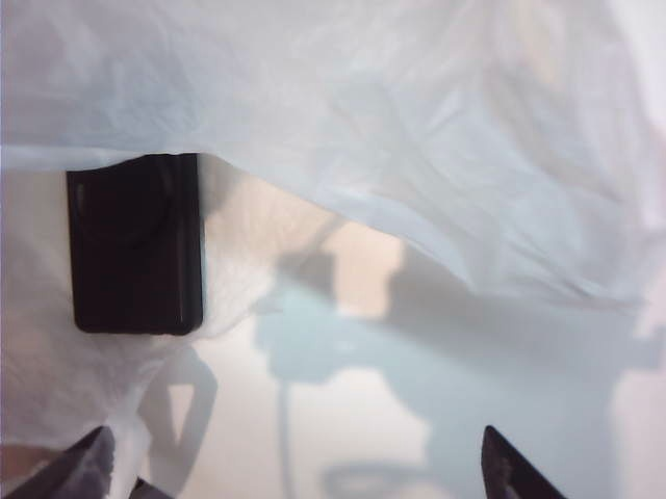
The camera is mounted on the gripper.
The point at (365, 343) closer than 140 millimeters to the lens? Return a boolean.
false
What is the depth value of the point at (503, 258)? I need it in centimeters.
21.8 centimeters
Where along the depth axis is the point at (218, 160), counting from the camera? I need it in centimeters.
24.5 centimeters
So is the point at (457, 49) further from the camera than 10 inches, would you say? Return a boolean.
false
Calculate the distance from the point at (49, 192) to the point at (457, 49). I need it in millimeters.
231 millimeters
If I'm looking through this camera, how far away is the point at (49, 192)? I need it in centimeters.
26.9 centimeters
